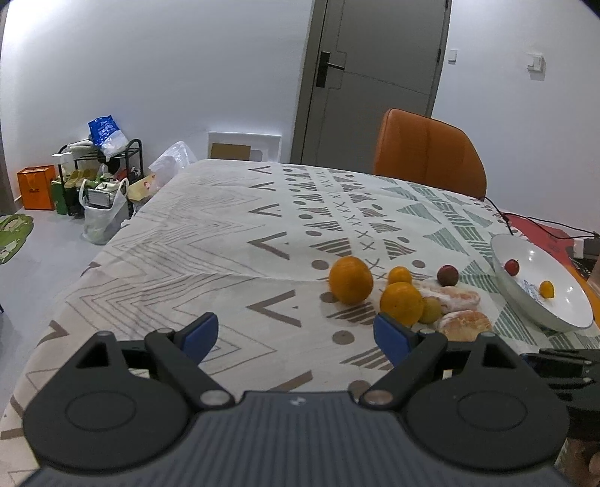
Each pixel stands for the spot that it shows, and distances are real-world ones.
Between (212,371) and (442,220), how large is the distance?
1.364 feet

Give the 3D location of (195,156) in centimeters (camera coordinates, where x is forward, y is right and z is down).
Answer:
(161.3, -64.1, -59.3)

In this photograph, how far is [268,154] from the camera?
64.48 inches

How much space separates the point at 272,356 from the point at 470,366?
143mm

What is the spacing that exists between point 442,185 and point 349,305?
801 mm

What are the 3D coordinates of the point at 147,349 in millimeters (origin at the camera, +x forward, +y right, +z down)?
(81, -51, 34)

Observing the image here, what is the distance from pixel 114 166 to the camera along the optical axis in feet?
4.81

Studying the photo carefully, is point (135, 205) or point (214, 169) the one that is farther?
point (135, 205)

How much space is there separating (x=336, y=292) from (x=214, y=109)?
160.8cm

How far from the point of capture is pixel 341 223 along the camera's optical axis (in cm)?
35.4

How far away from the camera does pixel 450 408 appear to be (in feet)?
0.17

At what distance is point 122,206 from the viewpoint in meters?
1.38

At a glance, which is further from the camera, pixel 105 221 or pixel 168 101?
pixel 168 101

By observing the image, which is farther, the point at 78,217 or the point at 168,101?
the point at 78,217

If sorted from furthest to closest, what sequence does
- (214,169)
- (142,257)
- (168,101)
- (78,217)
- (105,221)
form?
(78,217), (168,101), (105,221), (214,169), (142,257)

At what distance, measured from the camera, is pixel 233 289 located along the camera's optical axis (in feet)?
0.77

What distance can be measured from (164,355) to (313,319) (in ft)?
0.52

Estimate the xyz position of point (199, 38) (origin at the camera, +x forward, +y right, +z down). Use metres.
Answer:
(1.202, -0.570, -1.235)

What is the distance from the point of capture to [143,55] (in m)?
1.20

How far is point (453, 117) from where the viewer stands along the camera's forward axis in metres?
1.33

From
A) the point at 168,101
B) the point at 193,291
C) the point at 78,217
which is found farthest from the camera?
the point at 78,217

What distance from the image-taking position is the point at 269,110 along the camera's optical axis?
1.51 meters

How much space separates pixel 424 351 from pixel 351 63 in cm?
174.3
